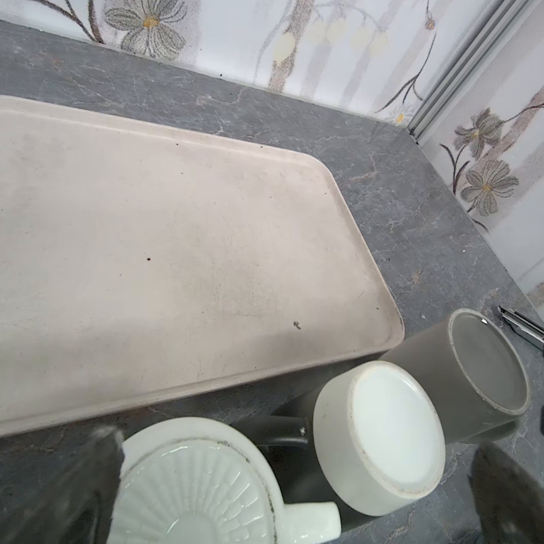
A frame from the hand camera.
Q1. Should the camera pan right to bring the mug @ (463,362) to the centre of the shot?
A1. yes

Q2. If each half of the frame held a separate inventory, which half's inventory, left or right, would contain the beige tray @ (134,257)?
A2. left

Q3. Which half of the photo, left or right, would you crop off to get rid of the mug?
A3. right

